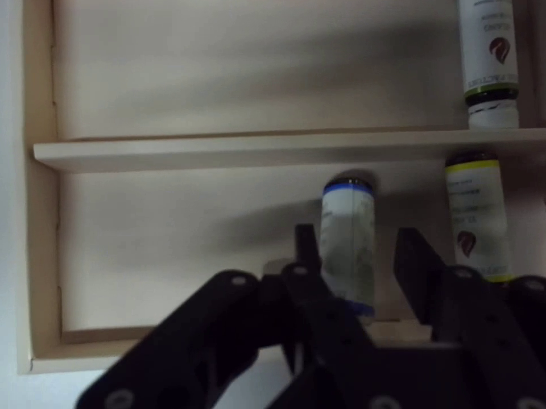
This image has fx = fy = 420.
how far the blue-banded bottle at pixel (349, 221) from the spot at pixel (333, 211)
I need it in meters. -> 0.009 meters
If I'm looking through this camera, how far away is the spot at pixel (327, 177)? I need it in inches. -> 8.3 inches
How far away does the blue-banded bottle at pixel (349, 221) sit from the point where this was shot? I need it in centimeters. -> 18.1 centimeters
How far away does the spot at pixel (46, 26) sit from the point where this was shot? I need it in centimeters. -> 20.1 centimeters
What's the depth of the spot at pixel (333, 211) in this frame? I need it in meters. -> 0.185 meters
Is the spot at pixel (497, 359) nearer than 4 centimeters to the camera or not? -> no
